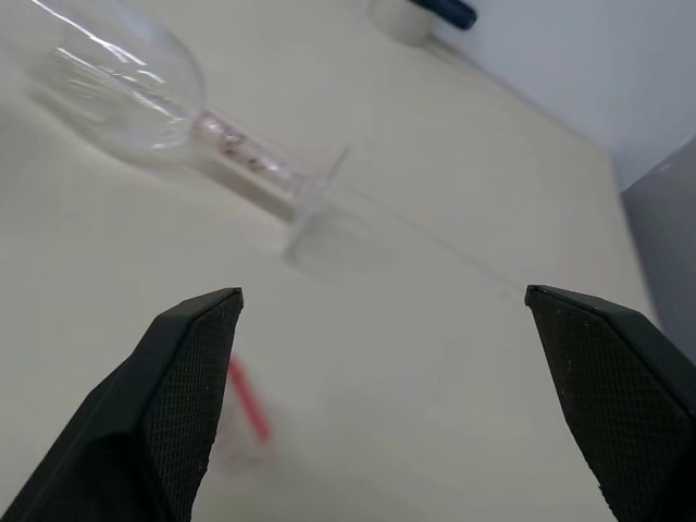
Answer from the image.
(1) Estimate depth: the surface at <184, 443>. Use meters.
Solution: Estimated at 0.068 m.
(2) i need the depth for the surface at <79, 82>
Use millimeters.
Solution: I'd say 255 mm.
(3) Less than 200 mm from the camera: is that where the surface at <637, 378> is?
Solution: yes
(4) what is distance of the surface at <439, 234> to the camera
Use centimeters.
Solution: Its depth is about 33.7 cm.
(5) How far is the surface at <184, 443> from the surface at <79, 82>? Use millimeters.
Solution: About 266 mm, straight-line.
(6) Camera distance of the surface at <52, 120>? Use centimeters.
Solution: The depth is 23.9 cm.
